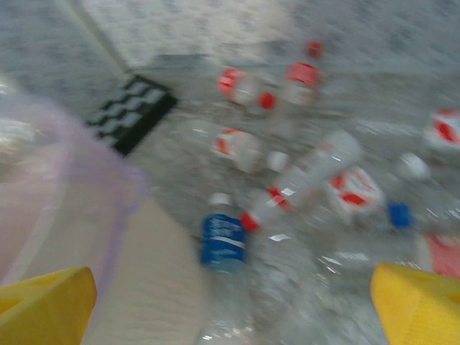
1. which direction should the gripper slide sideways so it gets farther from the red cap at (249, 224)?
left
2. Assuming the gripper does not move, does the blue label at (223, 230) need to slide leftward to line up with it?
nope
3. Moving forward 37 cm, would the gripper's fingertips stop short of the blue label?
nope
